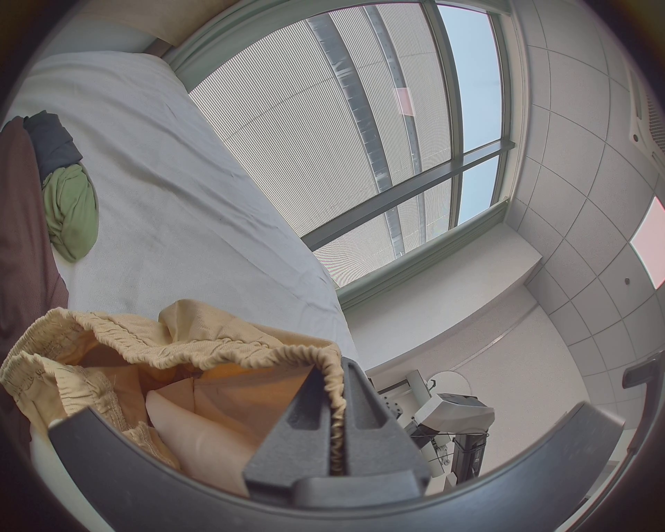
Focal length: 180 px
Please tell me the depth of the point at (x=253, y=239) as seen from the camera. No need to be exact. Tell me briefly.

It's 2 ft away.

Give the depth of the point at (x=374, y=152) relative to the camera. No need to be exact. Tell me briefly.

4 ft.

Which is nearest the camera out of the point at (x=355, y=344) and the point at (x=442, y=138)? Tell me briefly.

The point at (x=442, y=138), it seems.

Give the depth of the point at (x=488, y=293) relative to the camera. No need to be exact. Tell me briefly.

Estimated at 6 ft.

Estimate the distance between the camera and the point at (x=466, y=123). No need to be exact. Tell me briefly.

It's about 4 ft away.

Under 15 ft from the camera, the point at (x=392, y=264)? Write 1 for yes and 0 for no.

1

how far the point at (x=374, y=152) from the point at (x=355, y=344)
No need to be exact. Tell me briefly.

Around 6 ft.

